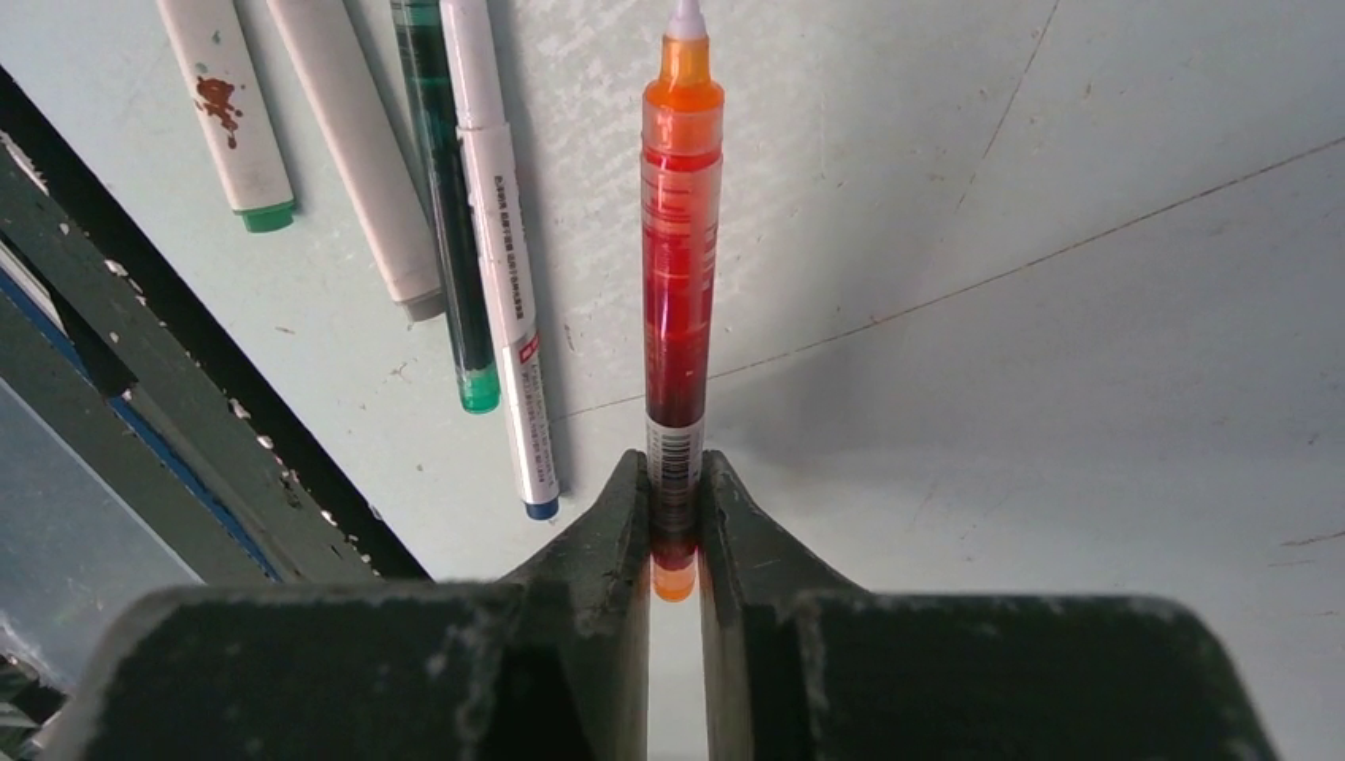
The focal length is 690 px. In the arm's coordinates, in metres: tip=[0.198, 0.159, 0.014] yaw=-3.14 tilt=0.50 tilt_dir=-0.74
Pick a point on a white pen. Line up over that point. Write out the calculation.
White pen: at (482, 127)
Spot straight below the gripper: (690, 439)
Error right in the picture ≈ -0.038 m
Error up in the picture ≈ 0.068 m
Picture right, in the arm's axes = (cos(yaw), sin(yaw)) = (cos(-3.14), sin(-3.14)) = (-1.000, -0.002)
Picture up, in the arm's axes = (-sin(yaw), cos(yaw)) = (0.002, -1.000)
Move = error right * picture right + error up * picture up = -0.038 * (-1.000, -0.002) + 0.068 * (0.002, -1.000) = (0.038, -0.068) m
Goal = tip + move = (0.198, 0.159) + (0.038, -0.068) = (0.236, 0.091) m
Length of the move = sqrt(0.038^2 + (-0.068)^2) = 0.078 m
Lined up before moving (within 0.02 m)? 0.078 >= 0.02, so no
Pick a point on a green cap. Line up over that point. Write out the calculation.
Green cap: at (264, 221)
Spot straight below the gripper: (690, 439)
Error right in the picture ≈ -0.104 m
Error up in the picture ≈ 0.043 m
Picture right, in the arm's axes = (cos(yaw), sin(yaw)) = (cos(-3.14), sin(-3.14)) = (-1.000, -0.002)
Picture up, in the arm's axes = (-sin(yaw), cos(yaw)) = (0.002, -1.000)
Move = error right * picture right + error up * picture up = -0.104 * (-1.000, -0.002) + 0.043 * (0.002, -1.000) = (0.104, -0.043) m
Goal = tip + move = (0.198, 0.159) + (0.104, -0.043) = (0.302, 0.116) m
Length of the move = sqrt(0.104^2 + (-0.043)^2) = 0.113 m
Lined up before moving (within 0.02 m)? 0.113 >= 0.02, so no
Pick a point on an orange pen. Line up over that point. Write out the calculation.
Orange pen: at (684, 95)
Spot straight below the gripper: (690, 439)
Error right in the picture ≈ 0.014 m
Error up in the picture ≈ 0.080 m
Picture right, in the arm's axes = (cos(yaw), sin(yaw)) = (cos(-3.14), sin(-3.14)) = (-1.000, -0.002)
Picture up, in the arm's axes = (-sin(yaw), cos(yaw)) = (0.002, -1.000)
Move = error right * picture right + error up * picture up = 0.014 * (-1.000, -0.002) + 0.080 * (0.002, -1.000) = (-0.014, -0.080) m
Goal = tip + move = (0.198, 0.159) + (-0.014, -0.080) = (0.184, 0.079) m
Length of the move = sqrt((-0.014)^2 + (-0.080)^2) = 0.081 m
Lined up before moving (within 0.02 m)? 0.081 >= 0.02, so no
